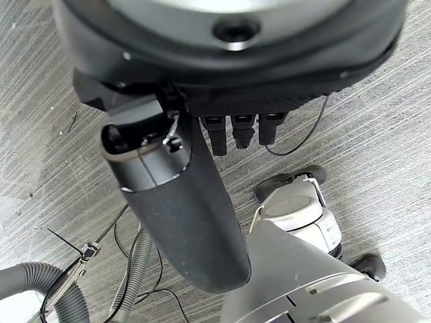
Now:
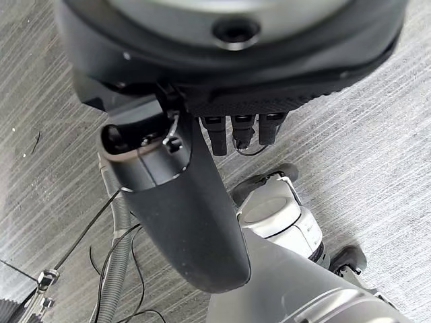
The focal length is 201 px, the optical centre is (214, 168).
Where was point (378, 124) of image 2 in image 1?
[416, 133]
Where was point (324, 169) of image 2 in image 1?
[353, 175]
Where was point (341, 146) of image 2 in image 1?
[375, 153]
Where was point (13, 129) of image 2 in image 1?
[52, 108]
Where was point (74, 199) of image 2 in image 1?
[104, 179]
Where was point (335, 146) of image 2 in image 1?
[368, 152]
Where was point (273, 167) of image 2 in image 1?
[301, 168]
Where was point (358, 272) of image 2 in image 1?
[376, 281]
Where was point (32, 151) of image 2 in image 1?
[68, 130]
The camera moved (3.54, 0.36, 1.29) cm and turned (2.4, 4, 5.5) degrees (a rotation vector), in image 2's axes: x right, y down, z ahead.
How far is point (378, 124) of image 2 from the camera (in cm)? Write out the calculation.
In image 1: (416, 133)
Lens distortion: small
Corrected for the turn = (416, 133) rotated by (-2.4, -4, -5.5) degrees = (385, 126)
Disparity in x = 385 − 378 = 7 px, too small to triangulate
Estimated depth ≈ 51.4 cm
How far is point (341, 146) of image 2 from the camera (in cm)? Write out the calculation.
In image 1: (375, 153)
Lens distortion: small
Corrected for the turn = (375, 153) rotated by (-2.4, -4, -5.5) degrees = (351, 148)
Disparity in x = 351 − 341 = 10 px
Pixels from centre = 351 − 214 = 137 px
Depth = (focal length × move right − pixels from centre × move ahead) ÷ disparity = (201 × 3.54 − 137 × 1.29) ÷ 10 = (711.54 − 176.73) ÷ 10 = 534.81 ÷ 10 = 53.5 cm
